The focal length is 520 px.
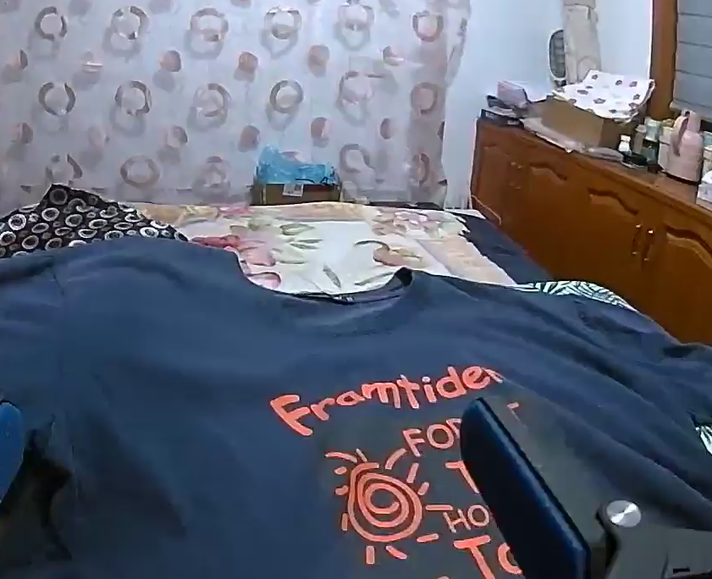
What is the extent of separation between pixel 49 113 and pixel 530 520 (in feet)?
7.409

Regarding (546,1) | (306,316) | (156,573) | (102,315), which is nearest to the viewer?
(156,573)

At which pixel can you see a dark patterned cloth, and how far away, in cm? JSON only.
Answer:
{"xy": [68, 219], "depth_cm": 38.4}

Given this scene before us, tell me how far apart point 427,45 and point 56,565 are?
2.319m

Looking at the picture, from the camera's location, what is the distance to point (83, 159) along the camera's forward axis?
192.1cm

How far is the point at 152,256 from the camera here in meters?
0.360

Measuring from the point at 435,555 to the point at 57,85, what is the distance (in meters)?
2.170

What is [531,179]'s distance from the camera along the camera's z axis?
6.766 ft

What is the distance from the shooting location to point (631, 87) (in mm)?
1831

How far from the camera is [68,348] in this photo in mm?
244

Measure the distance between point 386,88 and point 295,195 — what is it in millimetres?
652

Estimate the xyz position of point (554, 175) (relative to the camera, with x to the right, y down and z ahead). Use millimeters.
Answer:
(791, -422, 1913)

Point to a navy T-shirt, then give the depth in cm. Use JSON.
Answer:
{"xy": [186, 393], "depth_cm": 29.1}

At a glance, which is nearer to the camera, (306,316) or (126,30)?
(306,316)

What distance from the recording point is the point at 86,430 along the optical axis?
0.726 feet

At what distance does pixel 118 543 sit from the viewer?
0.211 m

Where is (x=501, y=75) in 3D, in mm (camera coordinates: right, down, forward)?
(735, -987, 2298)

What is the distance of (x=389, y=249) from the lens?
4.465 feet

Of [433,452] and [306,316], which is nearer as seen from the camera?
[433,452]
